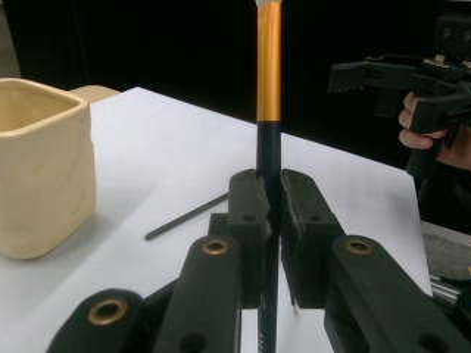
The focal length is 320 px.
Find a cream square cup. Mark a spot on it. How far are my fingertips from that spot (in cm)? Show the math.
Where the fingertips would meet: at (268, 195), depth: about 11.2 cm
Cream square cup: at (12, 163), depth: about 19.1 cm
Ahead = object depth - fingertip depth = 19.1 - 11.2 = 7.9 cm
Right of the fingertips: about -14.7 cm
Down from the fingertips: about -1.4 cm
Total distance = sqrt(ahead^2 + right^2 + down^2) = sqrt(7.9^2 + (-14.7)^2 + (-1.4)^2) = 16.7 cm
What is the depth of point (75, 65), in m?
1.242
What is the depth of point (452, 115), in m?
0.206
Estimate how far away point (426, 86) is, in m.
0.274
